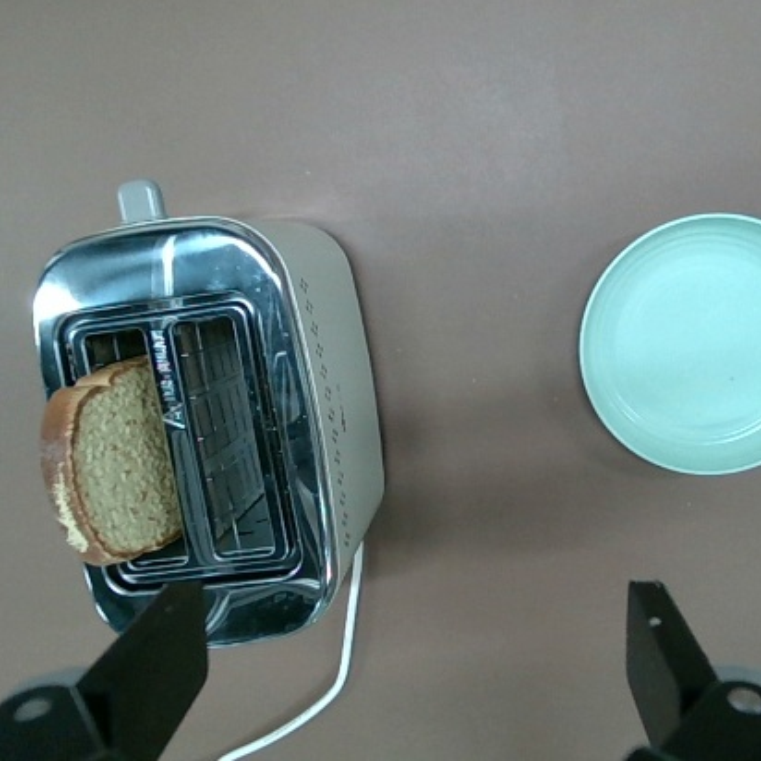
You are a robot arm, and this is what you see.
Query: Which sideways error, left or right from the camera's view, does the gripper have when the toaster is the reference?
Result: right
Query: Judged from the camera's view, is the sentence 'the toaster is not on the gripper's right' false or true?
Result: true
